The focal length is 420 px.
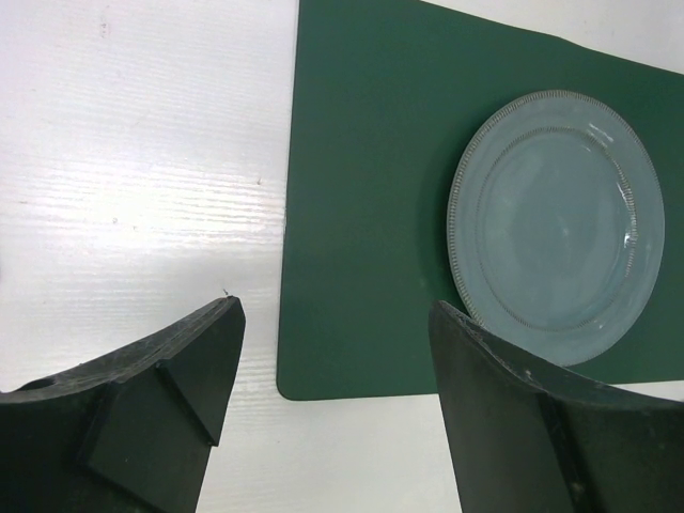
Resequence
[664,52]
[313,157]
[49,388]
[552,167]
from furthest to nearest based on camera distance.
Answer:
[664,52] > [552,167] > [313,157] > [49,388]

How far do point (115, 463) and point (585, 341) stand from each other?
367 mm

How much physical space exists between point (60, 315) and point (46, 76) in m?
0.139

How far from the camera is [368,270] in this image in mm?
303

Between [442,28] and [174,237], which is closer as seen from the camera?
[174,237]

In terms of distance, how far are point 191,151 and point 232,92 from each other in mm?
47

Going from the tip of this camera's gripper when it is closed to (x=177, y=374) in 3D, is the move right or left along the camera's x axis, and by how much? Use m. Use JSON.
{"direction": "left", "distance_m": 0.033}

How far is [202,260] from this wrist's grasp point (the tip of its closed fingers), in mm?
148

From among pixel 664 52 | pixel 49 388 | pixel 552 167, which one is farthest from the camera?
pixel 664 52

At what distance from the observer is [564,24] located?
1.150ft

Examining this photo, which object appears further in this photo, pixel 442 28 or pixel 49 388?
pixel 442 28

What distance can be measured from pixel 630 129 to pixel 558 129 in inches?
2.82

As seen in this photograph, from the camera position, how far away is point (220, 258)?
27.2 cm

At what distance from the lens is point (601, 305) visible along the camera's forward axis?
357mm

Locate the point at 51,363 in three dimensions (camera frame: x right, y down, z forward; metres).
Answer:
(-0.174, 0.061, 0.244)

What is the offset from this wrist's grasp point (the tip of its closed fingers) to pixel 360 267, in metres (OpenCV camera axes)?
(0.015, -0.011, 0.151)

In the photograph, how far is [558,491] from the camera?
0.061 m

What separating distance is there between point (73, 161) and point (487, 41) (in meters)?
0.308

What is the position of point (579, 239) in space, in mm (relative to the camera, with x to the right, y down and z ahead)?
(199, -18, 353)

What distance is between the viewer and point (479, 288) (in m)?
0.314

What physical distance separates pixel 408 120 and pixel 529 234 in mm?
134

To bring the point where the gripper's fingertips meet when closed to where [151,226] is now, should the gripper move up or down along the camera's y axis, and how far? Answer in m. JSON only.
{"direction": "up", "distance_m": 0.038}

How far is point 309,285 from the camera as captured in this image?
0.290 meters

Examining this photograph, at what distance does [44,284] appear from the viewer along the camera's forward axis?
0.792 feet

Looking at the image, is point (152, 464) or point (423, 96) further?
point (423, 96)

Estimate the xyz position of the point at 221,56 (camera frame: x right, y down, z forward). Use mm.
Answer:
(-81, -132, 268)

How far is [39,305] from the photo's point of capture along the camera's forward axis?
241 mm
